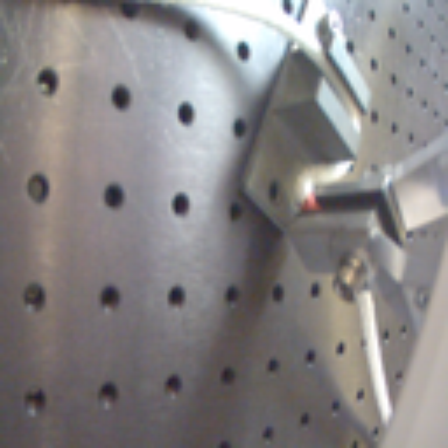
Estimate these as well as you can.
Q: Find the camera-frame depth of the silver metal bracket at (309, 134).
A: About 5.8 inches
